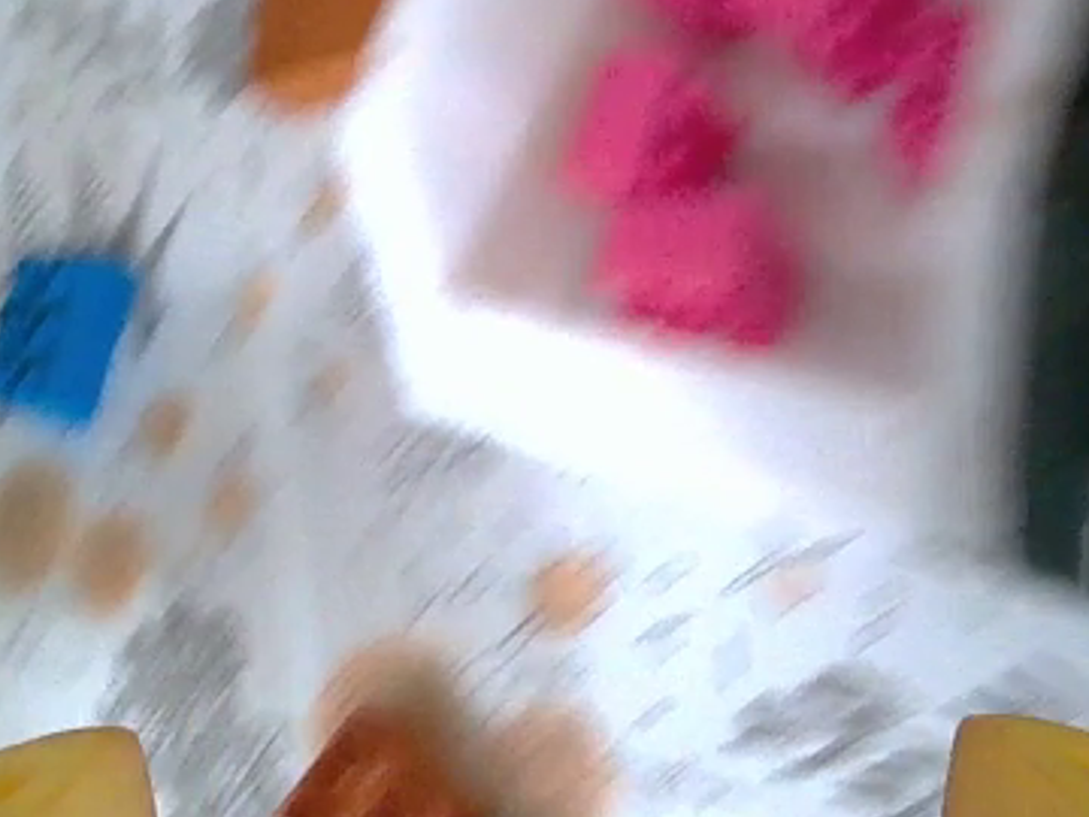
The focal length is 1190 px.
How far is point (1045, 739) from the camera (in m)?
0.084
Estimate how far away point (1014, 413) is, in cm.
16.6
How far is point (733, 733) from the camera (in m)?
0.225
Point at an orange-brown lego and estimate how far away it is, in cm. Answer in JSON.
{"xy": [376, 815], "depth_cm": 23.3}
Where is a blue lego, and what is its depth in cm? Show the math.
Location: (65, 316)
Endpoints: (31, 409), (83, 258)
Size in the image = √((83 - 31)² + (409 - 258)²) = 160 px
True size ≈ 4.6 cm
Distance from the camera = focal length · true size / size in the image = 1190 · 4.6 / 160 = 34.2 cm
